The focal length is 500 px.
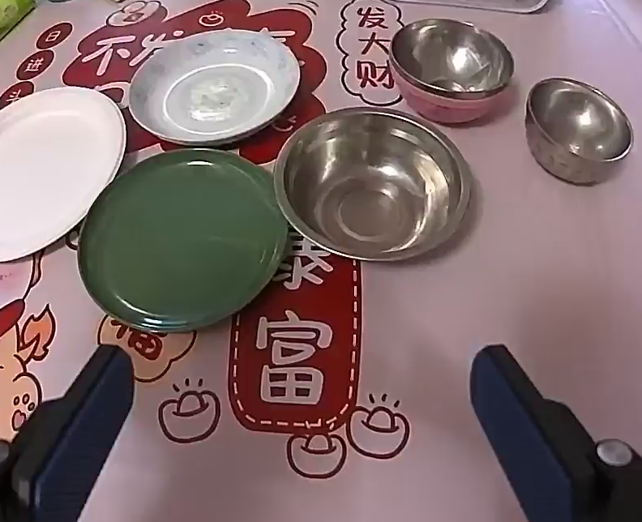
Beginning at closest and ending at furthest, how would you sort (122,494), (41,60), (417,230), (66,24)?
1. (122,494)
2. (417,230)
3. (41,60)
4. (66,24)

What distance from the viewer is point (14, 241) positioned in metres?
0.40

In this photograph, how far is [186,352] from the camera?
358 mm

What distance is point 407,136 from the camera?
413 millimetres

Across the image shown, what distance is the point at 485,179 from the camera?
43.8cm

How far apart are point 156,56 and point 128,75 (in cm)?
5.6

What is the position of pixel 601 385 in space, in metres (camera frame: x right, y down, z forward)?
(0.221, 0.102, 0.339)

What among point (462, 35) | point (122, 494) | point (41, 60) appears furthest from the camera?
point (41, 60)

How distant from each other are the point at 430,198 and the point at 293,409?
0.21 meters

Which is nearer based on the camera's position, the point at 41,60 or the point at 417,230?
the point at 417,230

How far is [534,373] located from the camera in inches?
13.65

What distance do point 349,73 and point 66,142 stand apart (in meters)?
0.32

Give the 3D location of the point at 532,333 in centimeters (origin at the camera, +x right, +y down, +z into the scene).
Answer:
(16.6, 5.9, 36.3)

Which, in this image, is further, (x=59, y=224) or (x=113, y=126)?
(x=113, y=126)

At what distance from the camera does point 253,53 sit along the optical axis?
510mm

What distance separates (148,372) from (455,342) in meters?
0.23

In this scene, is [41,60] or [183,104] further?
[41,60]

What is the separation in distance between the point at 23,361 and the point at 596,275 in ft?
1.60

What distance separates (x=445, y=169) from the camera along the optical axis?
39.3 centimetres

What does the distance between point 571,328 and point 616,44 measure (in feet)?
1.52

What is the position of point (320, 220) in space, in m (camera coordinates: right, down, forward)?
(0.000, -0.033, 0.405)

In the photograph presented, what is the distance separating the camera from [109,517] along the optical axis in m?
0.29

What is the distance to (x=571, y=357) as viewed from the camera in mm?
352
